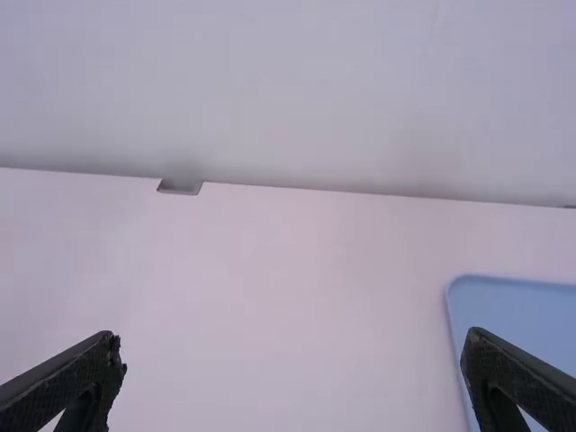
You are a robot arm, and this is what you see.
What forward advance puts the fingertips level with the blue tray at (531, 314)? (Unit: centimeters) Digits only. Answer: 21.9
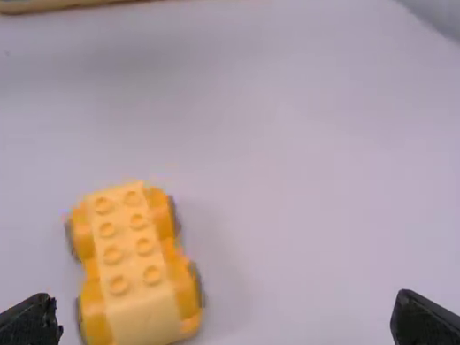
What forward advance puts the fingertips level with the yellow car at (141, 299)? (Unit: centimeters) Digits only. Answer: 5.4
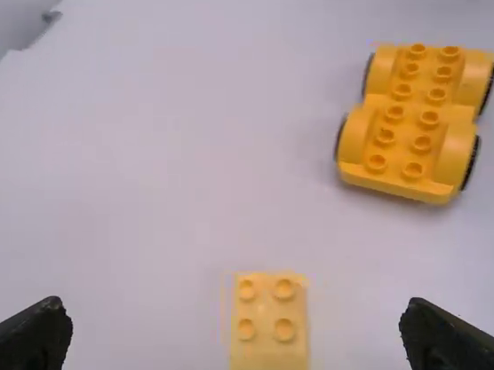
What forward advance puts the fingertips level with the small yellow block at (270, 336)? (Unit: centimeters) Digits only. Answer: 2.2
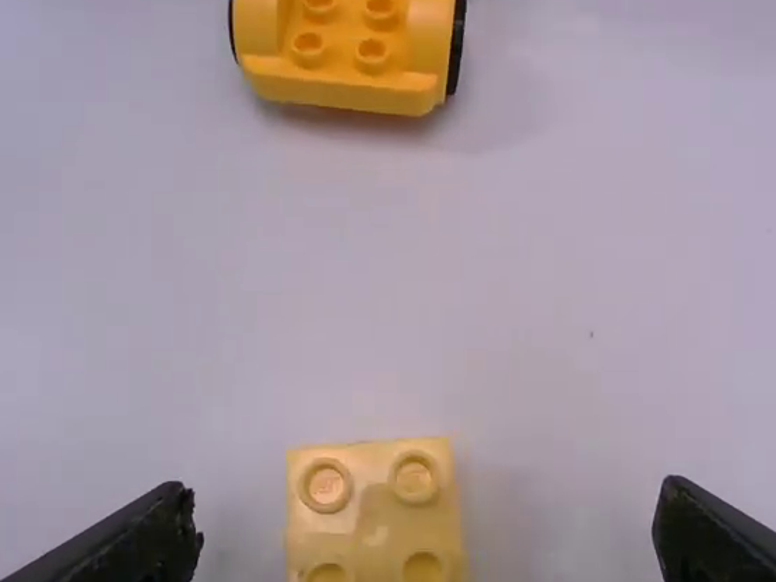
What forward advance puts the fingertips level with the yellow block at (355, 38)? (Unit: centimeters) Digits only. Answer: 8.7
